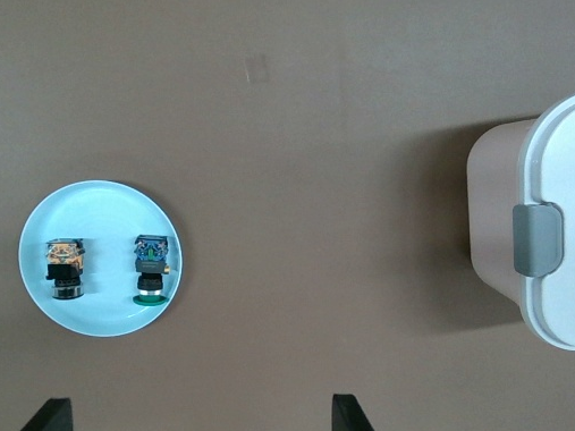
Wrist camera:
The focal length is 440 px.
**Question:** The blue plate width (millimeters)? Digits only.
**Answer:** 184

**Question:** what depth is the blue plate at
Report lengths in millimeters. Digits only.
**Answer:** 508

